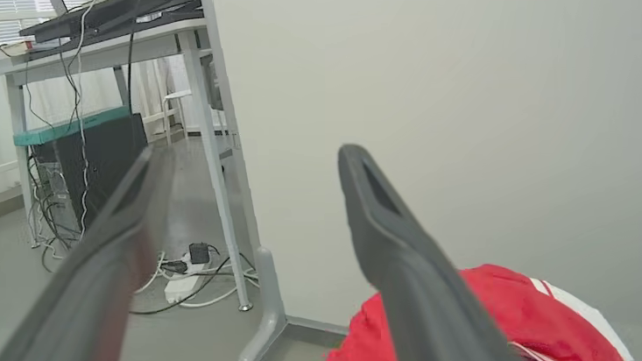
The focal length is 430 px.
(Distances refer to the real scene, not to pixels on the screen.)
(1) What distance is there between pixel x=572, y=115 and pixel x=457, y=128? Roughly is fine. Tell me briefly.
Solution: Roughly 155 millimetres.
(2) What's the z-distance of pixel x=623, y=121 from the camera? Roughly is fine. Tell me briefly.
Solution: Depth: 620 millimetres.
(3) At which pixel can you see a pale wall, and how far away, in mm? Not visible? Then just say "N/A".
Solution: x=497, y=44, 645 millimetres
